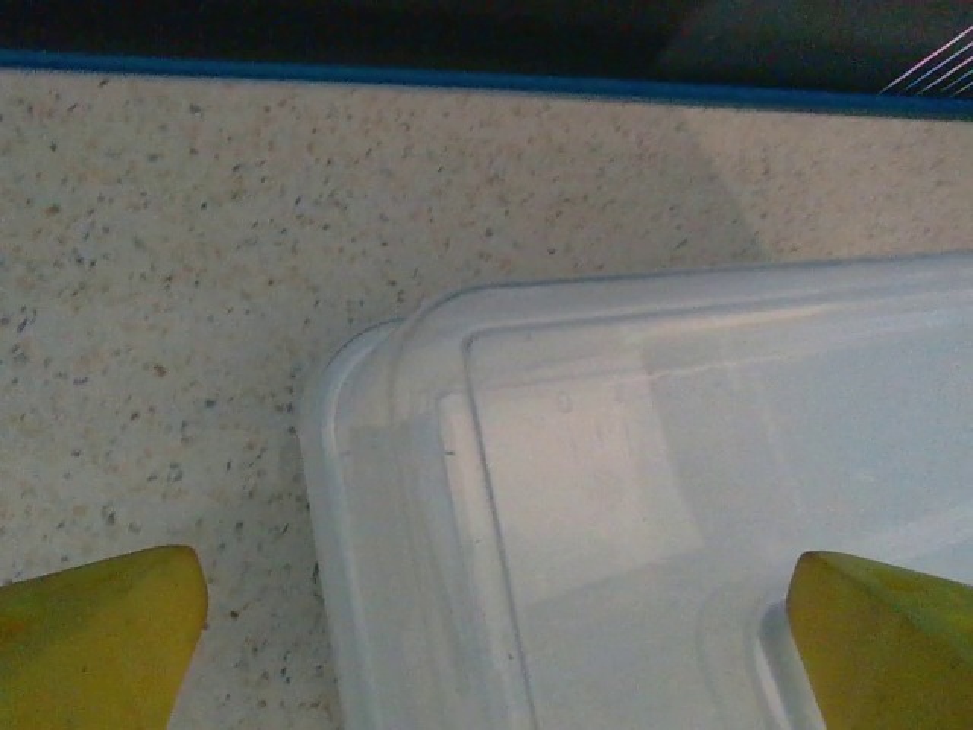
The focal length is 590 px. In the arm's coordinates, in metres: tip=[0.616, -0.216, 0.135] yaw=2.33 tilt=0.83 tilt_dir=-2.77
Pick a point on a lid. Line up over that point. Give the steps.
Lid: pixel (572, 482)
Going straight down, the gripper lands at: (364, 554)
Gap right in the picture ≈ 0.079 m
Gap up in the picture ≈ 0.026 m
Picture right, in the arm's axes = (cos(yaw), sin(yaw)) = (cos(2.33), sin(2.33)) = (-0.688, 0.725)
Picture up, in the arm's axes = (-sin(yaw), cos(yaw)) = (-0.725, -0.688)
Move = gap right × picture right + gap up × picture up = 0.079 × (-0.688, 0.725) + 0.026 × (-0.725, -0.688) = (-0.073, 0.039) m
Goal = tip + move = (0.616, -0.216) + (-0.073, 0.039) = (0.543, -0.177) m
Distance to move = √((-0.073)² + 0.039²) = 0.083 m
Lined up already (within 0.02 m)? 0.083 ≥ 0.02, so no
